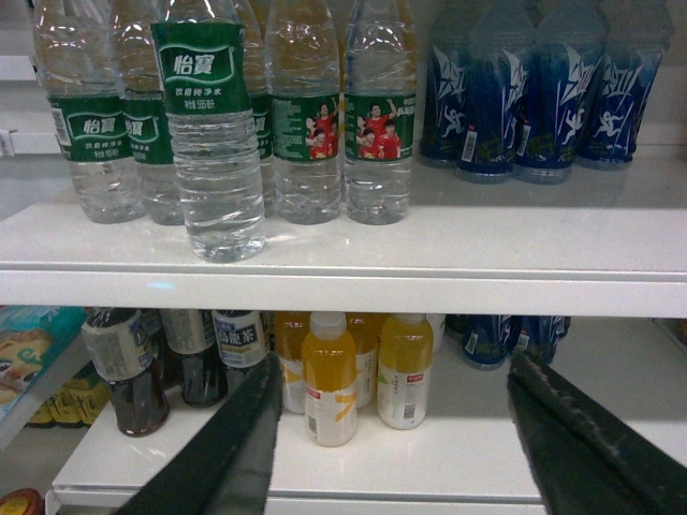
What's the length of the vector from pixel (280, 30) to pixel (551, 159) in centimeters? Number only.
33.8
What's the depth to pixel (203, 111) in centimeters? Number only.
28.3
From this vantage point, how far off is pixel (326, 42) in centimeters? Number only.
34.9
Distance, pixel (203, 111) to pixel (204, 474) in centimeters? Number only.
26.8
What distance separates pixel (280, 30) from the camera in centimeters? Number only.
34.1
Where along the depth axis is pixel (69, 118), counting from the camera in centimeters? Number only.
36.3
